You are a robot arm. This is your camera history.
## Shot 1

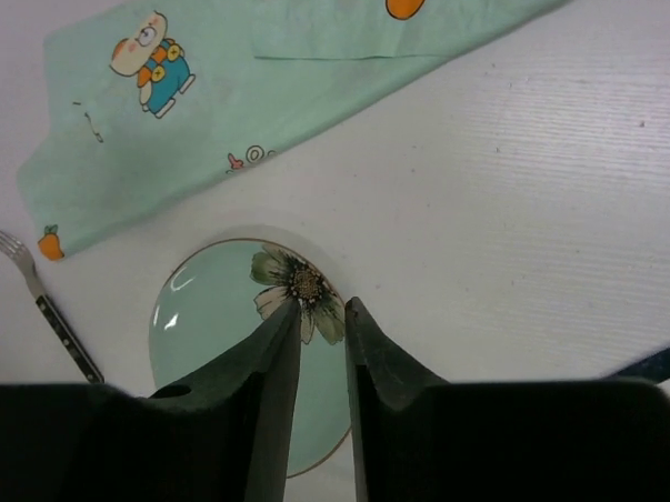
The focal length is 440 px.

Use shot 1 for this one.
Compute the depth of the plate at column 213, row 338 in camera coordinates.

Around 39.1 cm.

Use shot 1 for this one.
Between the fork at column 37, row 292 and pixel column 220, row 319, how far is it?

Just about 23.2 cm.

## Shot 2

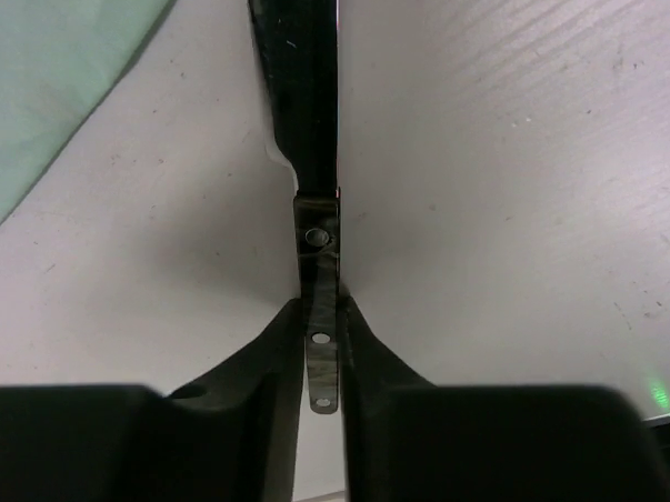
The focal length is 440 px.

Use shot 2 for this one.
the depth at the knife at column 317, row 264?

13.0 cm, roughly.

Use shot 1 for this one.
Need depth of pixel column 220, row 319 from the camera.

The camera is 38.9 cm from pixel column 220, row 319.

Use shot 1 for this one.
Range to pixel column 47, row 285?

46.6 cm, roughly.

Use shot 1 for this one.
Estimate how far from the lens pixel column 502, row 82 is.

Looks like 30.2 cm.

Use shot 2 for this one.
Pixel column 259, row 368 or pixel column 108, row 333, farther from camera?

My answer is pixel column 108, row 333.

